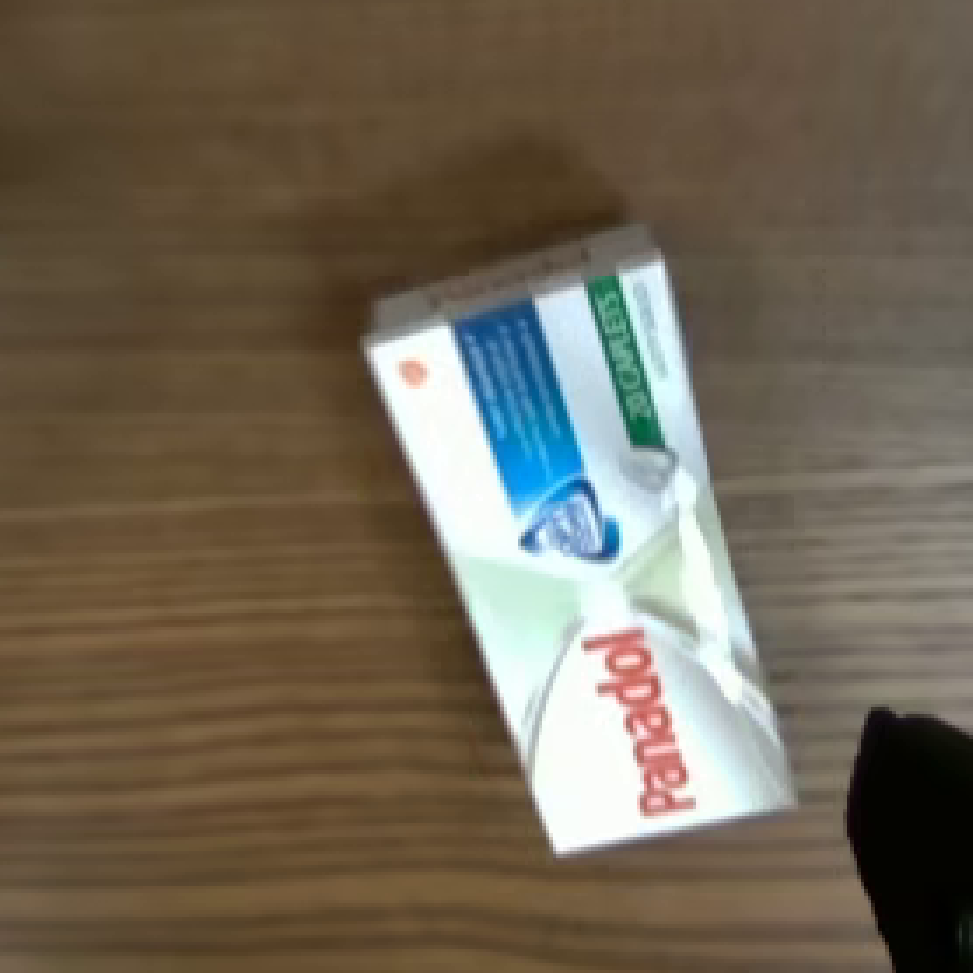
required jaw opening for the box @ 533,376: 0.05 metres
